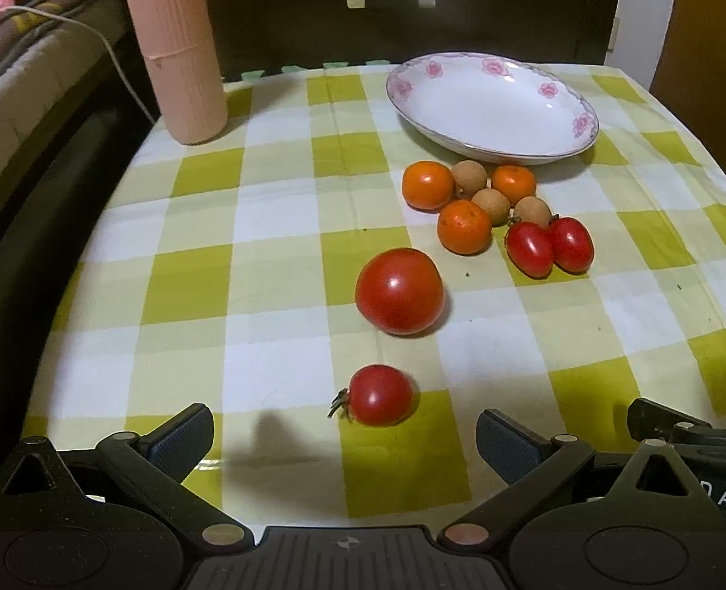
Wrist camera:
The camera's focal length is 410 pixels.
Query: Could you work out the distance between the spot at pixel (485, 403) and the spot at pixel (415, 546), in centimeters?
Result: About 14.0 centimeters, straight-line.
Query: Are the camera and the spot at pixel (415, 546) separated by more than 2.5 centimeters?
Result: yes
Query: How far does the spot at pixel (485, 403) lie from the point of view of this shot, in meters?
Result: 0.187 meters from the camera.
